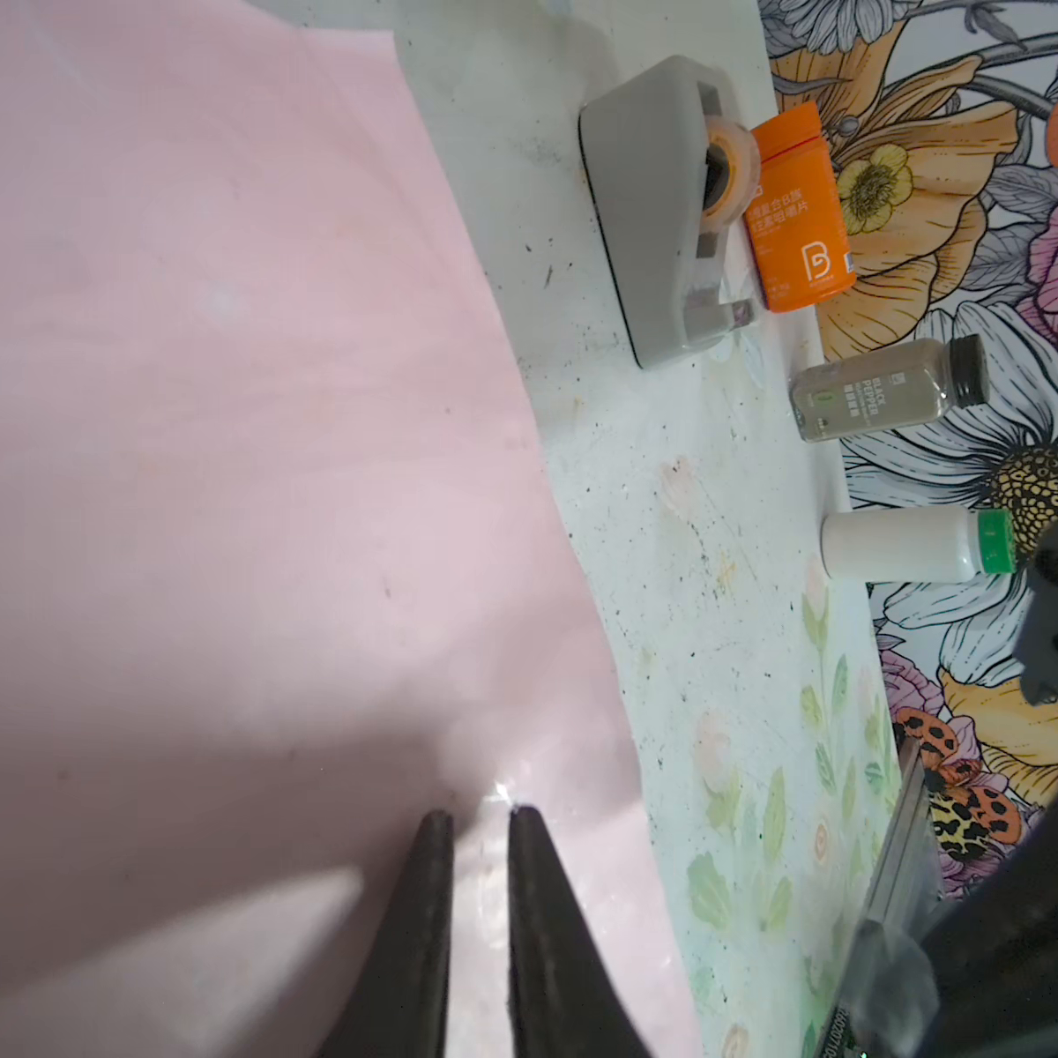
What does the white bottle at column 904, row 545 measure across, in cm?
5

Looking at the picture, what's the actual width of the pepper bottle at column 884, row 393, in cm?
5

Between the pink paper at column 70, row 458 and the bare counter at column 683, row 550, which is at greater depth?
bare counter

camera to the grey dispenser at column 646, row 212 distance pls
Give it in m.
0.27

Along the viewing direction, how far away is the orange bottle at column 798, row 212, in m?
0.37

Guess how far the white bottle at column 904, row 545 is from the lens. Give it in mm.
418

